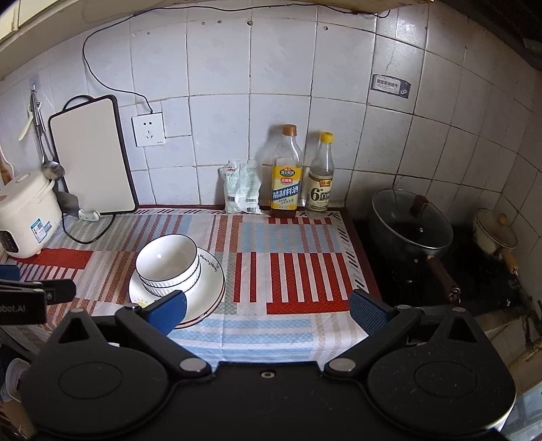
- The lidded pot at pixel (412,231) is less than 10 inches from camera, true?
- No
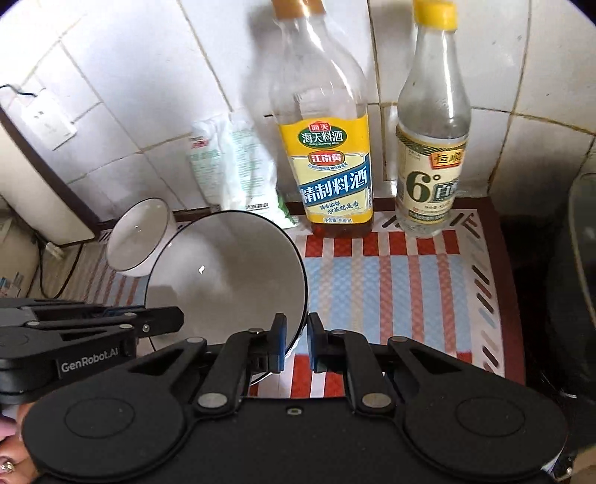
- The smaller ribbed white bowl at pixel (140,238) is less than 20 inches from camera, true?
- Yes
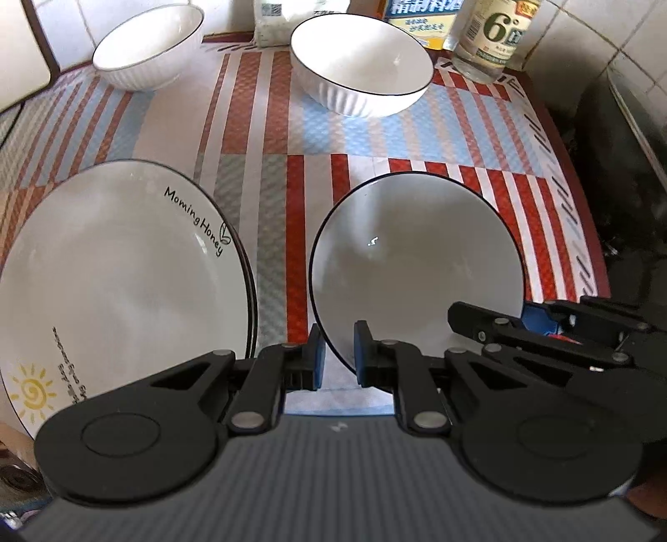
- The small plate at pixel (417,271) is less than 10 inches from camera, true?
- Yes
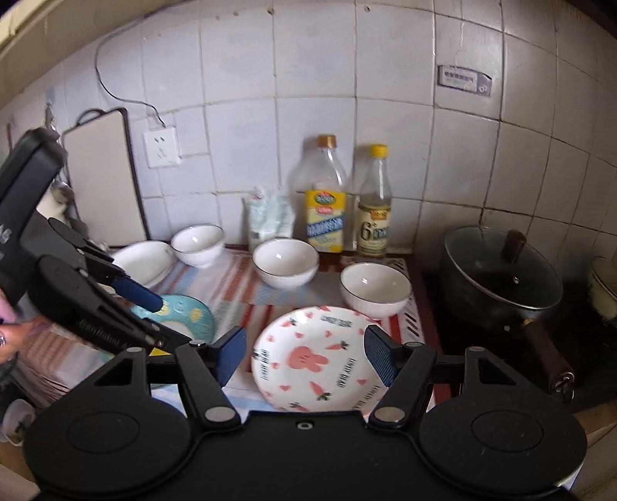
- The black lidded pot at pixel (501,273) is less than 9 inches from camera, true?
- No
